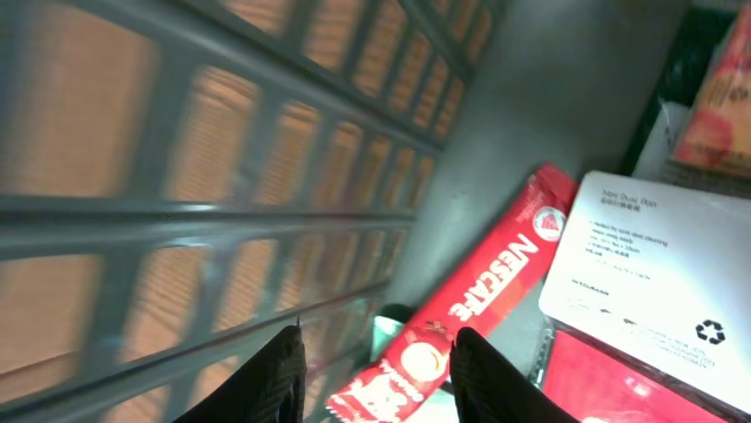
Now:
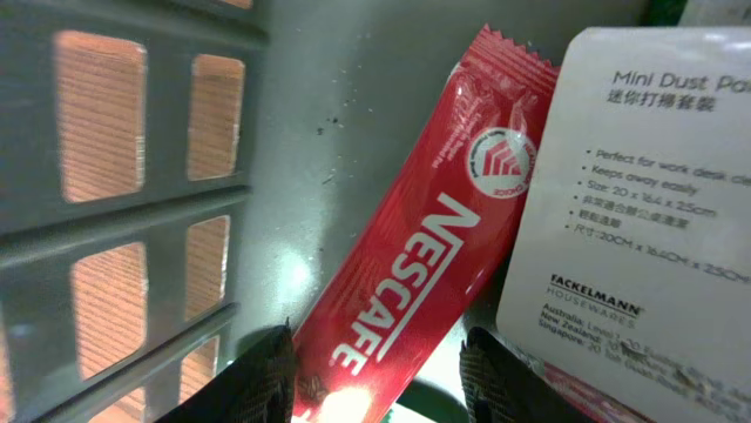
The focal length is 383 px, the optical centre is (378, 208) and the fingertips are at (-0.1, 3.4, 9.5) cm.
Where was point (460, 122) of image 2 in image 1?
[531, 202]
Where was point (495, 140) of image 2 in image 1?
[547, 212]
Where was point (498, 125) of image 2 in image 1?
[549, 205]
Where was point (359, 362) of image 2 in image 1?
[467, 314]
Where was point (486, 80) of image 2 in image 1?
[545, 185]
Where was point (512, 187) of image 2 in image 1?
[554, 236]
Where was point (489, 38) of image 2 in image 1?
[549, 167]
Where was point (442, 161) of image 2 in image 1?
[521, 218]
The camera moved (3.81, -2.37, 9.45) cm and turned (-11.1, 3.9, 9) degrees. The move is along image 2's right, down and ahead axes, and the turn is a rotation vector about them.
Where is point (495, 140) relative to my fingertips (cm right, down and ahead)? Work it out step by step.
Match in image 1: (547, 212)
Lens distortion: small, but the point shifts too little to triangulate reliably
Depth by eye ≈ 7.6 cm
Right of the camera = (x − centre x) × depth ÷ focal length = (495 − 378) × 7.6 ÷ 383 = 2.3 cm
Down from the camera = (y − centre y) × depth ÷ focal length = (140 − 208) × 7.6 ÷ 383 = -1.3 cm
From the fingertips = (right, down, depth) − fingertips = (2.3, -1.3, 7.6) − (-0.1, 3.4, 9.5) = (2.4, -4.7, -1.9) cm
Would closing now pinch that exact spot? no
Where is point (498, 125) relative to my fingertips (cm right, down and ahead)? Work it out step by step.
Match in image 1: (549, 205)
Lens distortion: small, but the point shifts too little to triangulate reliably
Depth by eye ≈ 7.6 cm
Right of the camera = (x − centre x) × depth ÷ focal length = (498 − 378) × 7.6 ÷ 383 = 2.4 cm
Down from the camera = (y − centre y) × depth ÷ focal length = (125 − 208) × 7.6 ÷ 383 = -1.6 cm
From the fingertips = (right, down, depth) − fingertips = (2.4, -1.6, 7.6) − (-0.1, 3.4, 9.5) = (2.5, -5.0, -1.9) cm
Would closing now pinch that exact spot? no
